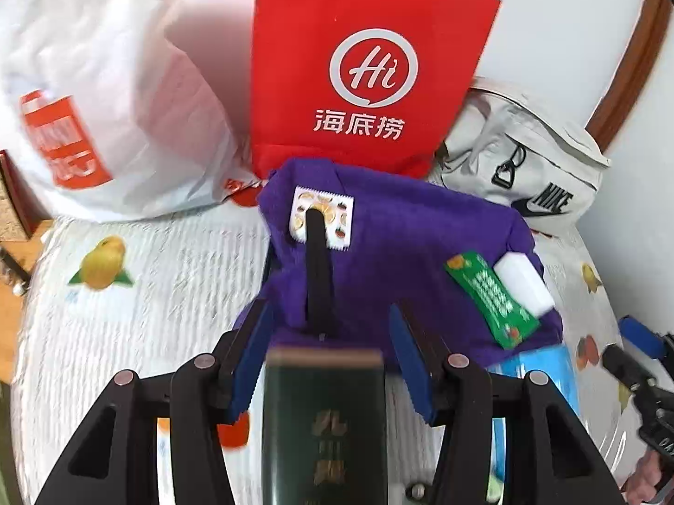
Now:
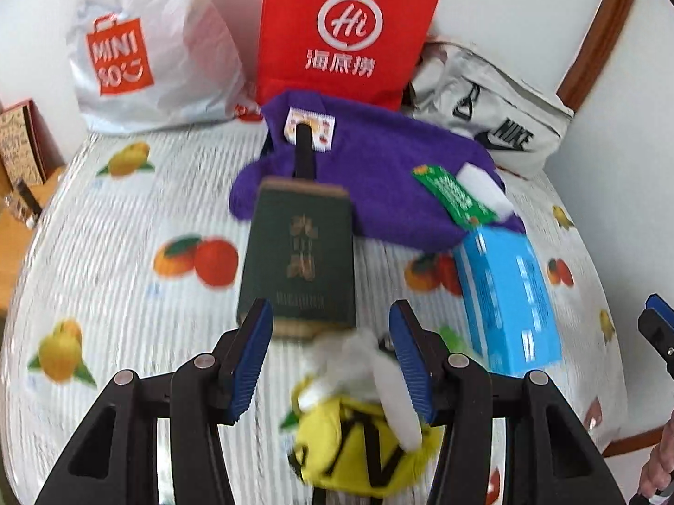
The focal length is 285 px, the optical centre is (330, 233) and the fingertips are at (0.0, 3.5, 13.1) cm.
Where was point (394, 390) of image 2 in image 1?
out of view
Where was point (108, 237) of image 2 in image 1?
[96, 375]
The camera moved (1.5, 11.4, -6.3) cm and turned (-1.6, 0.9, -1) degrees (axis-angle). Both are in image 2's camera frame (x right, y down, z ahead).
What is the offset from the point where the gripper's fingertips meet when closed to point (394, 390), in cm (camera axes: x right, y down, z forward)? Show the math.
In image 1: out of view, so can't triangulate
Depth by eye ≈ 17.6 cm
Right of the camera ≈ 4.5 cm
Down from the camera ≈ 11.1 cm
Offset = (right, down, depth) - fingertips = (4.5, 11.1, 17.6) - (0.0, 3.5, 13.1) = (4.5, 7.6, 4.5) cm
If I closed now, would that point be between the fingertips? no
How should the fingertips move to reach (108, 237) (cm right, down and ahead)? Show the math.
In image 1: (96, 375)
Lens distortion: too large to triangulate
Depth by eye ≈ 22.7 cm
Right of the camera ≈ -22.8 cm
Down from the camera ≈ 0.4 cm
Offset = (right, down, depth) - fingertips = (-22.8, 0.4, 22.7) - (0.0, 3.5, 13.1) = (-22.8, -3.1, 9.6) cm
If I closed now, would that point be between the fingertips? no
